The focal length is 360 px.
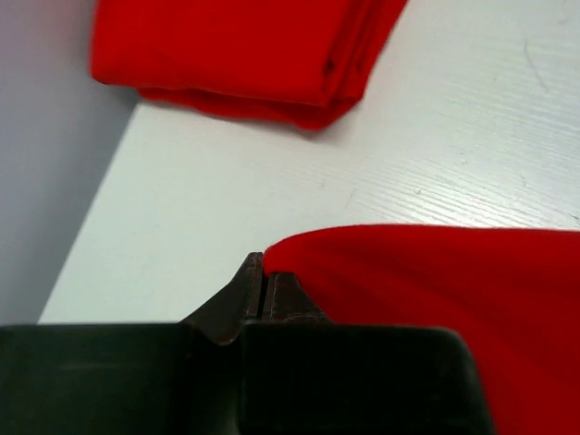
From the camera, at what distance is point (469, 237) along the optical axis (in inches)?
8.90

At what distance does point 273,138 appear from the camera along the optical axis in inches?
12.09

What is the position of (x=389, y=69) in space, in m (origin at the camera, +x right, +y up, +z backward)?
(0.076, 0.113, -0.279)

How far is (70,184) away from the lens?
0.386 metres

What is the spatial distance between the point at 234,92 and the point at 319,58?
0.218 ft

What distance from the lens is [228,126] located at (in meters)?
0.327

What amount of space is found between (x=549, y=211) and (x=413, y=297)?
0.325ft

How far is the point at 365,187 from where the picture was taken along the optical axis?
269mm

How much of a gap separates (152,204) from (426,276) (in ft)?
0.833

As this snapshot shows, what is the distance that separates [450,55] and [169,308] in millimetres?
303

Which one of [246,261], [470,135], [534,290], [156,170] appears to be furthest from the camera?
[156,170]

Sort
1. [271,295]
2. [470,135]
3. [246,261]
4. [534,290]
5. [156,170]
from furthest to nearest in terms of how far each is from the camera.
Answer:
[156,170] → [470,135] → [534,290] → [246,261] → [271,295]

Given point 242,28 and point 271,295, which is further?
point 242,28

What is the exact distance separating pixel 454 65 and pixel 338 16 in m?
0.094

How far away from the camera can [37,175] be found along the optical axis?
0.356 meters

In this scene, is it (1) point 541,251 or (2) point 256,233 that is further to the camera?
(2) point 256,233

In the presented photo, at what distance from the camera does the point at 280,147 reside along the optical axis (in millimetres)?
303

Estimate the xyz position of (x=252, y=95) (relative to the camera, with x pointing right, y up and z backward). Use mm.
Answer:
(-26, 84, -251)

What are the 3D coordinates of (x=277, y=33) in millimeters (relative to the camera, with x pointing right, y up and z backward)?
(-8, 124, -244)

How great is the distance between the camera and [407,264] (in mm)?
227

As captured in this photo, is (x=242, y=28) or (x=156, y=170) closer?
(x=242, y=28)

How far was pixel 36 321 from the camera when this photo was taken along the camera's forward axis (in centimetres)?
39.2

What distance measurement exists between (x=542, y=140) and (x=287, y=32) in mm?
179
